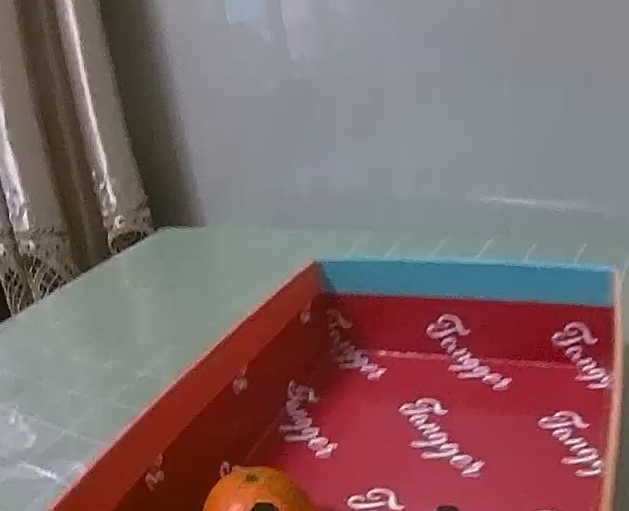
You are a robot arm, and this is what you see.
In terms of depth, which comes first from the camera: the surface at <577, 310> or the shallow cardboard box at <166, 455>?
the shallow cardboard box at <166, 455>

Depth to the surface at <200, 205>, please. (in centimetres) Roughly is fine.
about 75cm

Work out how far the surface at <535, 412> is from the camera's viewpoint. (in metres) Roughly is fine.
about 0.28m

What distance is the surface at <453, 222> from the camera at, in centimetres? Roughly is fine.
about 57cm

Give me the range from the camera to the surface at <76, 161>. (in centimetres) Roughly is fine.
about 73cm

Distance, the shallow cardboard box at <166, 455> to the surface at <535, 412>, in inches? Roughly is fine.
about 7in

